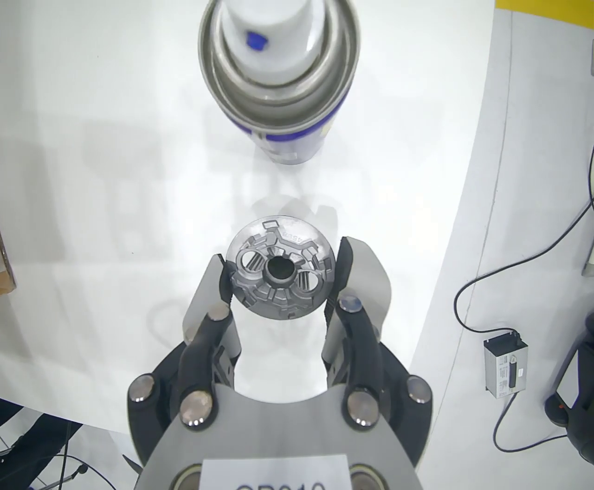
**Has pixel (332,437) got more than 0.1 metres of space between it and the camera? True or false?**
false

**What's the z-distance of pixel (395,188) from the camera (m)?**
roughly 0.152 metres

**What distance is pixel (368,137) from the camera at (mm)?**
roughly 144 millimetres

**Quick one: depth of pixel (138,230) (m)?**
roughly 0.175 metres

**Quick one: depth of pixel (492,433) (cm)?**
roughly 90.6 centimetres

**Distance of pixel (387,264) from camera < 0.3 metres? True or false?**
true

